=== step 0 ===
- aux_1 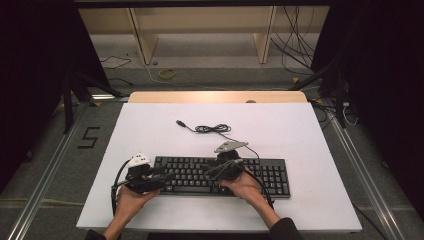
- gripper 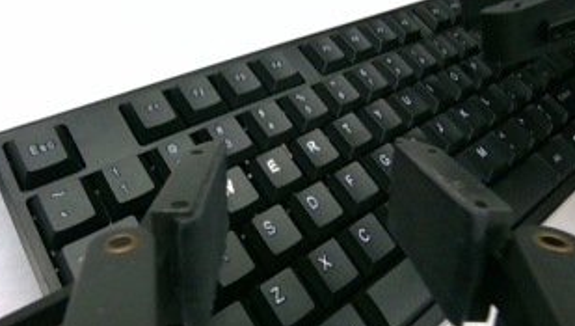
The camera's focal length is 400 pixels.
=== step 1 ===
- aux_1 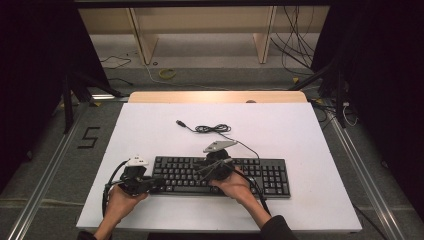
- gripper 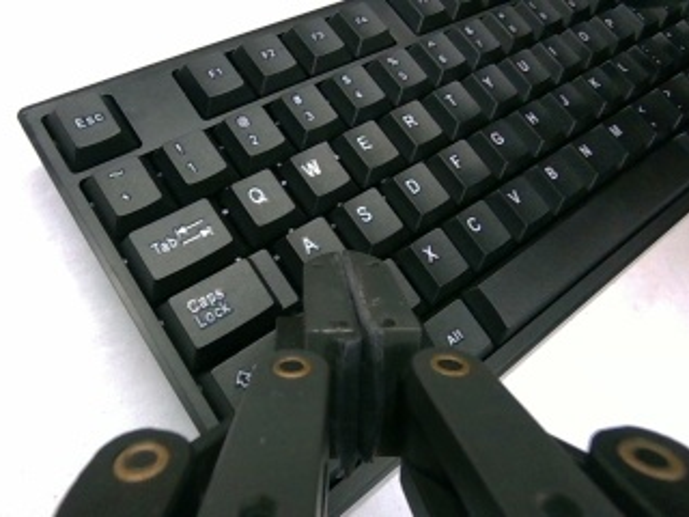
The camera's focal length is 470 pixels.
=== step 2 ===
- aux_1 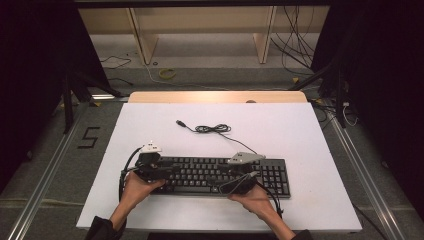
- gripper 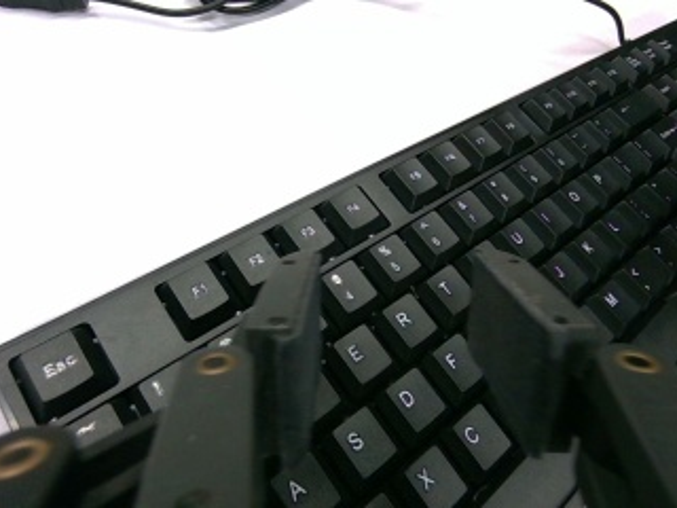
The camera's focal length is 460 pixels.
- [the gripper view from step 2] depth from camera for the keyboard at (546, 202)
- Around 17.3 cm.
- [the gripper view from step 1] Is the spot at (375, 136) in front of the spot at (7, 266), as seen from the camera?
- No
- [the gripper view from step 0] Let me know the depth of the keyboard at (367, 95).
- The keyboard at (367, 95) sits about 17.8 cm away.
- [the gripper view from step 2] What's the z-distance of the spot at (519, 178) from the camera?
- Around 17.8 cm.
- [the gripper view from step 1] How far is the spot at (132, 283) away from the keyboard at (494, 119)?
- Just about 12.6 cm.
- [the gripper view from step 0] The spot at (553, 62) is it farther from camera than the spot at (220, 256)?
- Yes
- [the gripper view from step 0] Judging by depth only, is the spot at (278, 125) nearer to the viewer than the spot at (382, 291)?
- No
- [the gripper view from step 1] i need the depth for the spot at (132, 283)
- It's roughly 10.7 cm from the lens.
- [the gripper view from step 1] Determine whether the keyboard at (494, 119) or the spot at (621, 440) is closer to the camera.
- The spot at (621, 440) is the nearer one.
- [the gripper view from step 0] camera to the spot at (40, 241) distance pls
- 11.4 cm from the camera.
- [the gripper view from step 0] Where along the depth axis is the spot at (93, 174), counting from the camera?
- Roughly 12.7 cm.
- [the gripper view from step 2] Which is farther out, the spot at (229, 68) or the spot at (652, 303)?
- The spot at (229, 68), it's more distant.
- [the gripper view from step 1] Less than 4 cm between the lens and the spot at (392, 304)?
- No
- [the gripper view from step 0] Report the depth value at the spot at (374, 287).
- The depth is 13.3 cm.
